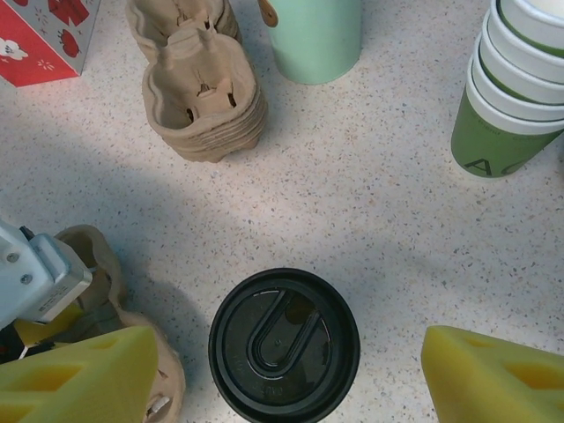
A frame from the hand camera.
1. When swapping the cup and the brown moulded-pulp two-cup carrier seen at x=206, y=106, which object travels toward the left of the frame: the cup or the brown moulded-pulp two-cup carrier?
the cup
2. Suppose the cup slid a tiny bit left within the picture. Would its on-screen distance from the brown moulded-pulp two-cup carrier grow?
no
